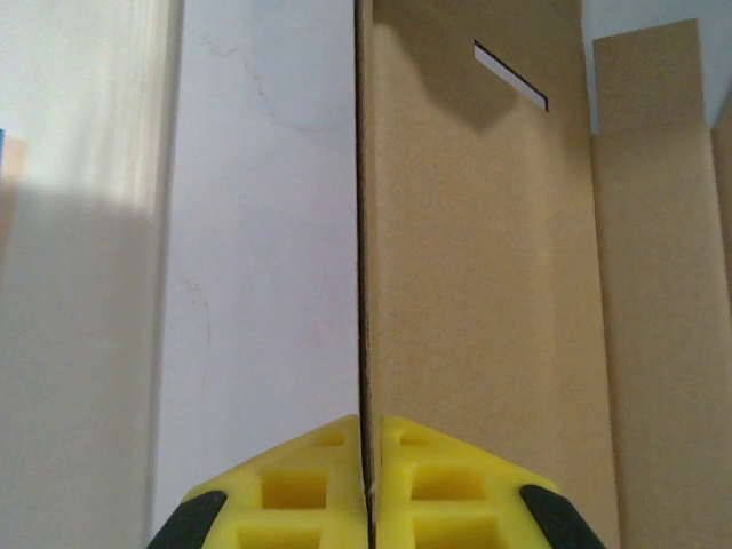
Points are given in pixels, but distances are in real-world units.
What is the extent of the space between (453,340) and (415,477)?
7.7 cm

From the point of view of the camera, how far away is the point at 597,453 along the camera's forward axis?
0.653ft

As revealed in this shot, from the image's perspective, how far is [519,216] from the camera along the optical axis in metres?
0.18

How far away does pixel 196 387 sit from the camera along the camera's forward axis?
0.39 metres

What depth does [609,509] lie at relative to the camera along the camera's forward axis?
7.91 inches

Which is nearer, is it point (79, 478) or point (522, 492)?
point (522, 492)

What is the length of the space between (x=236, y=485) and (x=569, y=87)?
0.23m

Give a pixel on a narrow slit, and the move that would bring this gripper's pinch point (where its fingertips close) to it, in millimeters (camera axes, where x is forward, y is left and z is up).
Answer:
[510, 76], offset (89, -57, 116)

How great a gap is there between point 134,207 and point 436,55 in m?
0.38

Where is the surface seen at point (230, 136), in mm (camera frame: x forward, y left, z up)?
(400, 122, 122)

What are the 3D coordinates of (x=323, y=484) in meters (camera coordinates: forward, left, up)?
(0.072, 0.007, -0.034)

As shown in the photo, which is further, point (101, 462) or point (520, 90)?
point (101, 462)

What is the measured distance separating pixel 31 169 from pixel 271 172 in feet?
0.66

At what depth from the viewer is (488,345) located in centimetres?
15.5

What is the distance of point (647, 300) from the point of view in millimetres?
209

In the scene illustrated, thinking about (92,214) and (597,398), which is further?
(92,214)

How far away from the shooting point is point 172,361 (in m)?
0.41

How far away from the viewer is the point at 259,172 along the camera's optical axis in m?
0.37
